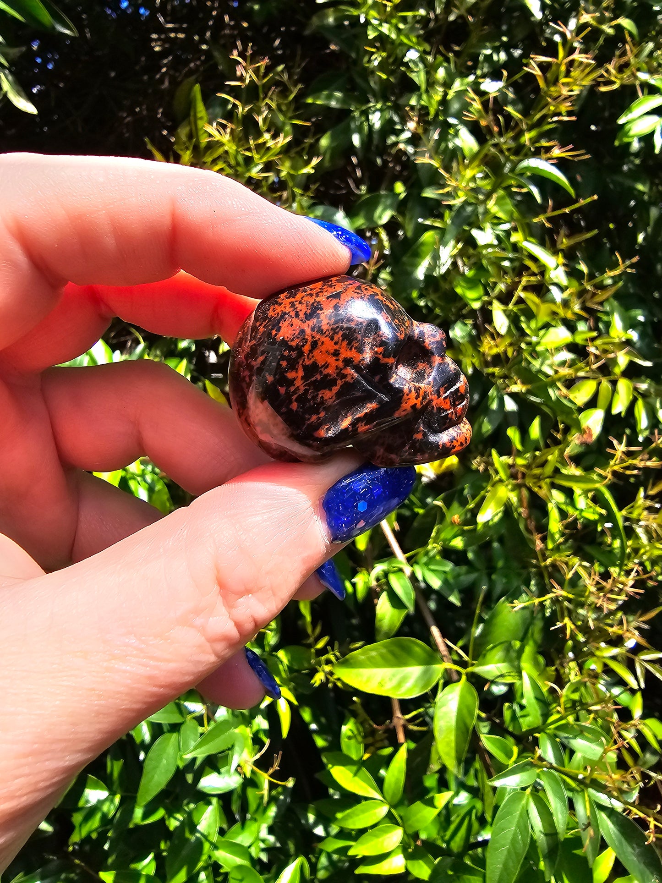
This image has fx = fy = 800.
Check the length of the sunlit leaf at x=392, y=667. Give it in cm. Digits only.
4

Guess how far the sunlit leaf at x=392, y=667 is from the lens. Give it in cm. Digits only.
31

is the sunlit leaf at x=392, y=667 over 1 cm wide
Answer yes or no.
yes

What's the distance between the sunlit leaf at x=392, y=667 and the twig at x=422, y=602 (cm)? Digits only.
5

